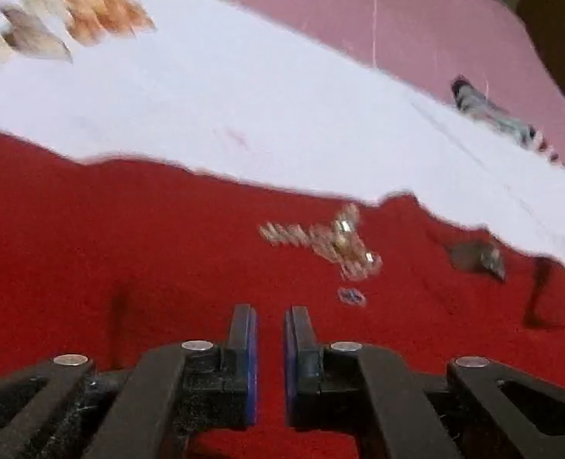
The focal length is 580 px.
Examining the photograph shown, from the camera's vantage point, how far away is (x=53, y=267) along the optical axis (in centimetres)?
21.4

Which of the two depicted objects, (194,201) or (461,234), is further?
(461,234)

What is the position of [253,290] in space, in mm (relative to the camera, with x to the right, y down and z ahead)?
(-13, 26, 251)

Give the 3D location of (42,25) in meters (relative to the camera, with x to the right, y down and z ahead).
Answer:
(-0.152, -0.126, 0.327)

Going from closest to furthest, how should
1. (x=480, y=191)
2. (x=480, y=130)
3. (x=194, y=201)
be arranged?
(x=194, y=201) < (x=480, y=191) < (x=480, y=130)

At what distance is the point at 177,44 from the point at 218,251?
18.4 cm

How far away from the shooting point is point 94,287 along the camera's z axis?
217 mm

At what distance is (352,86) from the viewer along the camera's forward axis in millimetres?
439

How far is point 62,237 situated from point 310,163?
6.64 inches

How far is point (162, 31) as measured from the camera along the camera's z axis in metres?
0.378

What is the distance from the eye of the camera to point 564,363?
0.950ft

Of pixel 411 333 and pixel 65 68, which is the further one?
pixel 65 68

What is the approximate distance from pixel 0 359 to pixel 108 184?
0.103m

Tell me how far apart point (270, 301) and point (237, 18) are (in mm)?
269

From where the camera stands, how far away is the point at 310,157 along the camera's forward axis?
353 millimetres

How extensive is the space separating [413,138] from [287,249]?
0.623 feet

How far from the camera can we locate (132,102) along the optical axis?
1.038ft

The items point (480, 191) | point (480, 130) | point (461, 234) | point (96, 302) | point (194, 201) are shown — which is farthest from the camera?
point (480, 130)

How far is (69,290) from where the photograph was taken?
210 millimetres

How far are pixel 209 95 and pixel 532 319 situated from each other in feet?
0.796

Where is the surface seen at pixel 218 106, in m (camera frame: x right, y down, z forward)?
(-0.039, -0.075, 0.347)

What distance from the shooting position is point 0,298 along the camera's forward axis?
19.4 centimetres

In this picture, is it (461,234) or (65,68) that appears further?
(461,234)
